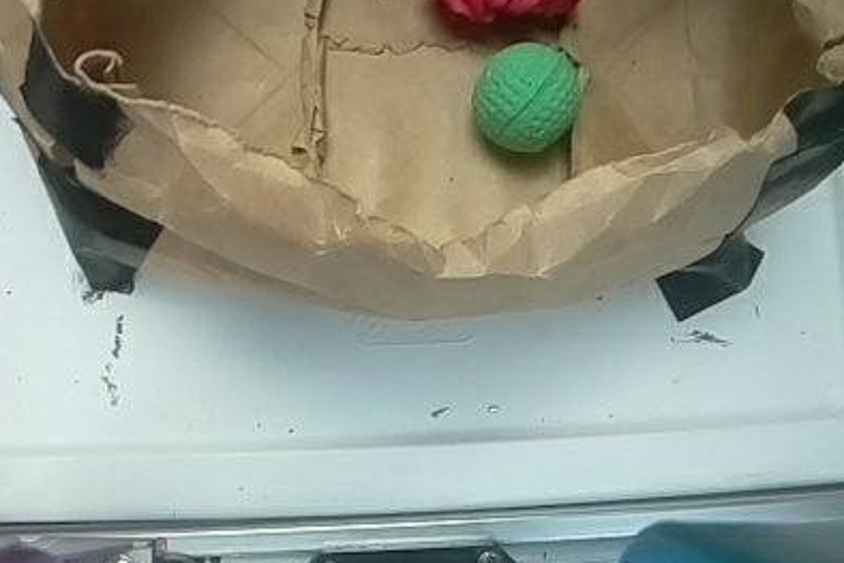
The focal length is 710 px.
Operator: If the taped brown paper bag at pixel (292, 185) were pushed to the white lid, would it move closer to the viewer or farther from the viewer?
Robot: farther
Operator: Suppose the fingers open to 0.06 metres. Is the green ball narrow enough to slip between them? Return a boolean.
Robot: true
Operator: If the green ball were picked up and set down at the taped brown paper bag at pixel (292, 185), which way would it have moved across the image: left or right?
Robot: left
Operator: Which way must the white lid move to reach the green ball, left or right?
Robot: right
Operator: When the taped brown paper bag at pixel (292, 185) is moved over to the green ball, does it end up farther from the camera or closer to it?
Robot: farther
